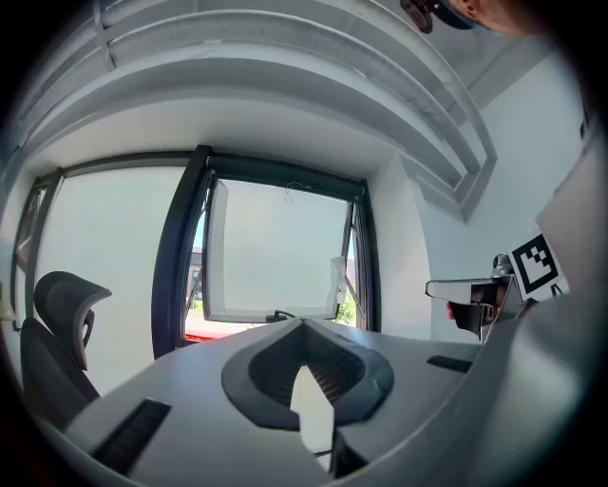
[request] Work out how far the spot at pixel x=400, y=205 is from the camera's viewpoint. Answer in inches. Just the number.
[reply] 22.3
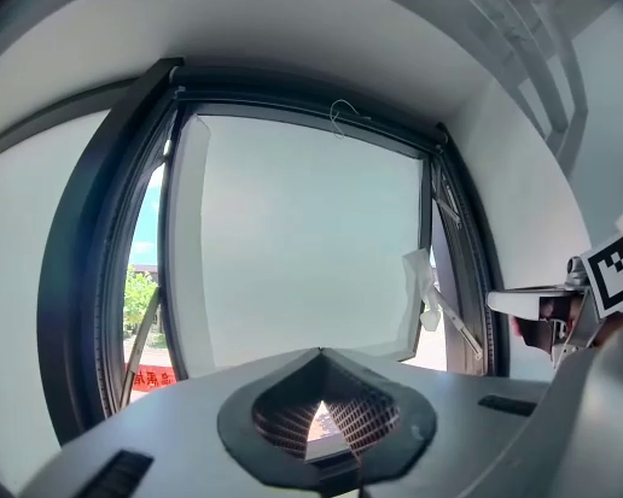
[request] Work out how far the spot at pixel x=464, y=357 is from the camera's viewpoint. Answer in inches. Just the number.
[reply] 16.5
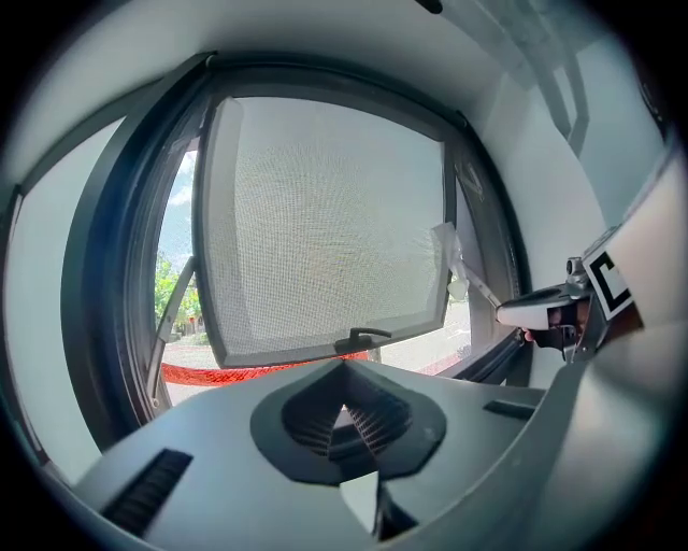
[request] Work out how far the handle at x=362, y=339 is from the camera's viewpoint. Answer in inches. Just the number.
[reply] 19.2
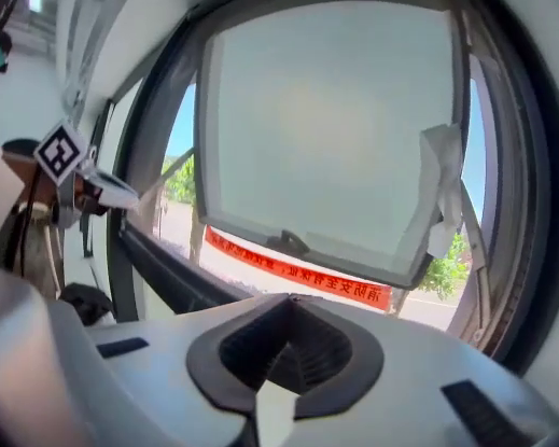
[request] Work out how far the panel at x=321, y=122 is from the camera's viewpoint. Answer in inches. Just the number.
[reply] 14.0
